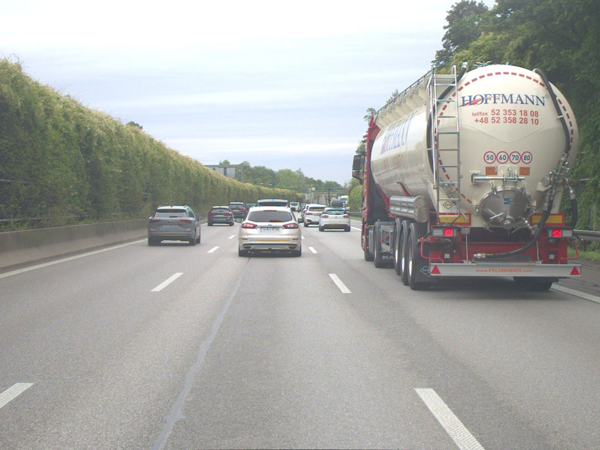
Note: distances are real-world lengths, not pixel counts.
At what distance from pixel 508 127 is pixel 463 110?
74 centimetres

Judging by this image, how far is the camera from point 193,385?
10.8 metres

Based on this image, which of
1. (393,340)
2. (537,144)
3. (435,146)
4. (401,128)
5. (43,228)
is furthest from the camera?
(43,228)

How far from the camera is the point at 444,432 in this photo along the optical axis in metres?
8.61

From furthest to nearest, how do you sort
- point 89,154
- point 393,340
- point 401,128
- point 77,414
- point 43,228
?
1. point 89,154
2. point 43,228
3. point 401,128
4. point 393,340
5. point 77,414

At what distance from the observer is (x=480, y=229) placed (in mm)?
19789

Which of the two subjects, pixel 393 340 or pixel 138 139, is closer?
pixel 393 340

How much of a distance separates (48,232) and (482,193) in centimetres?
1679

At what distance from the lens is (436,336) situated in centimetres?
1491

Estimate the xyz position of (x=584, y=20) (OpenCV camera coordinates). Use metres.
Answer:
(8.40, -6.00, 37.99)

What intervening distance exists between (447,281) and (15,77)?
14703mm

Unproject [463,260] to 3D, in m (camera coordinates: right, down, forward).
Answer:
(2.53, 0.55, 19.90)

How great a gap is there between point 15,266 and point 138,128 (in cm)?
3024

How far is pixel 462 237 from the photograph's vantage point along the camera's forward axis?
19.4m

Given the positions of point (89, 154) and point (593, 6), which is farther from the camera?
point (89, 154)

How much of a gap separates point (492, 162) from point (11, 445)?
12437mm

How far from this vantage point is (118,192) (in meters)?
48.7

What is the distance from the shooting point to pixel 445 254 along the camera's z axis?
19.8 m

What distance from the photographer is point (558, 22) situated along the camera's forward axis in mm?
40242

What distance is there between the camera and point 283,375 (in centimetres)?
1140

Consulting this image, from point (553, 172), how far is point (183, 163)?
5991 centimetres

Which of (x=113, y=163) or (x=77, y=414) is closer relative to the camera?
(x=77, y=414)

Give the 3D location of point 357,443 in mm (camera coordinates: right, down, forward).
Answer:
(366, 1383, 8210)
